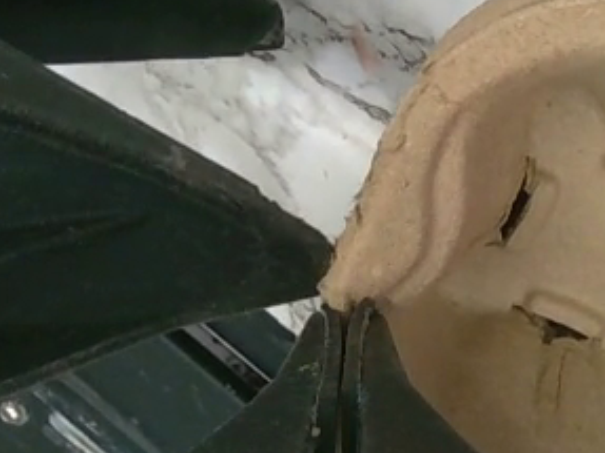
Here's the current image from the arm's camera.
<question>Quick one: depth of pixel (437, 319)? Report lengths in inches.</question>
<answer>6.8 inches</answer>
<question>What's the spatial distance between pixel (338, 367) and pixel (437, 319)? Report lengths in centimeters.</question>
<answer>6.2 centimeters</answer>
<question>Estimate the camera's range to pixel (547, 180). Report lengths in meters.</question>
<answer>0.173 meters</answer>
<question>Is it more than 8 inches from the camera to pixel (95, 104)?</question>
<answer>no</answer>
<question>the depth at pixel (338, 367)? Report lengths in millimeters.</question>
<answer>115 millimeters</answer>
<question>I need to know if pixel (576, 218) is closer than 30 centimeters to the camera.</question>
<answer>yes</answer>
